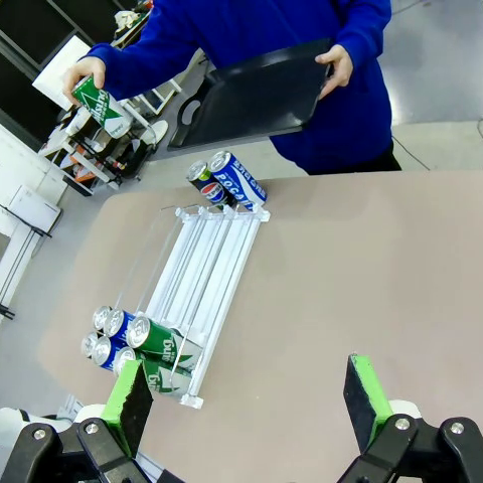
**Question:** Locate the green can near (147, 336) first; is the blue can near (227, 170) on its left or right side in the image?
**Answer:** right

**Question:** Based on the image, is the blue can near (227, 170) more than 0.86 inches across?
**Answer:** yes

**Question:** To be placed on the blue can near (227, 170), does the rack near (194, 291) have to go down or up in the frame?
**Answer:** up

**Question:** To get the green can near (147, 336) to the blue can near (227, 170), which way does it have to go in the frame: down or up?
**Answer:** up

